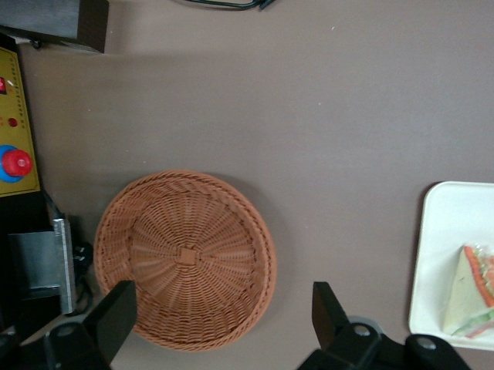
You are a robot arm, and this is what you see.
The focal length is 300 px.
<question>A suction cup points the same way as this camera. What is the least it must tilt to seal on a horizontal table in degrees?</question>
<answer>9°</answer>
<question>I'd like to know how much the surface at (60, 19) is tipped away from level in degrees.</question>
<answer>1°</answer>
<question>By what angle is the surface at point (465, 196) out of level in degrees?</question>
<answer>1°</answer>
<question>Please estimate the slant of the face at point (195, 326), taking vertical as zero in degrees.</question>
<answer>33°</answer>
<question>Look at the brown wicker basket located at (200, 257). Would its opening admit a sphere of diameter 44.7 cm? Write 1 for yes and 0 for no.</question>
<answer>0</answer>
